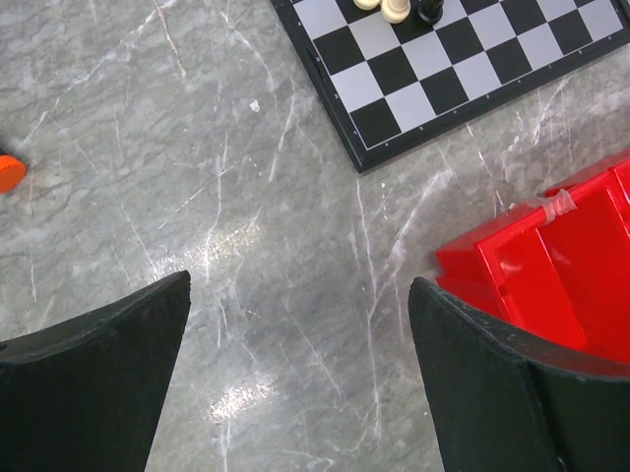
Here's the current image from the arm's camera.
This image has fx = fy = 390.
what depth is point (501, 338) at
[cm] About 8.6 centimetres from the camera.
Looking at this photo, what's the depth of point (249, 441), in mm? About 326 millimetres.
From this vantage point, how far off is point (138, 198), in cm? Estimated at 32.7 centimetres.
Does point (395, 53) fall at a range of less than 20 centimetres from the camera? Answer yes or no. no
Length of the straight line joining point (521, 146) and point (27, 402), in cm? It comes to 41.1 centimetres.
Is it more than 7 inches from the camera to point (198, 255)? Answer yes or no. yes
